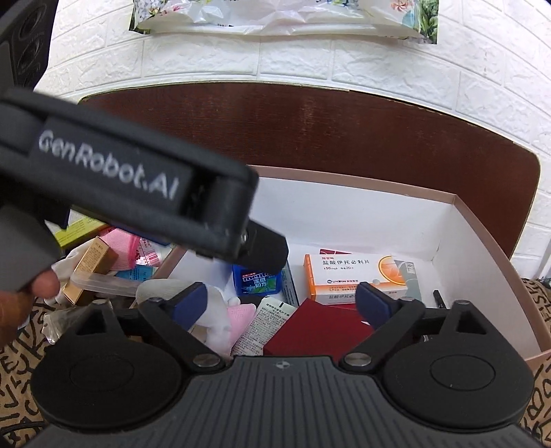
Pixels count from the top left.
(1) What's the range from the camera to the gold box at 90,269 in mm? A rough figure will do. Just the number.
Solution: 223
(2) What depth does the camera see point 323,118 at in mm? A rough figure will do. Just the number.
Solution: 315
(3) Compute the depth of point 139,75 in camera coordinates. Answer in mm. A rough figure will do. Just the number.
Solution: 334
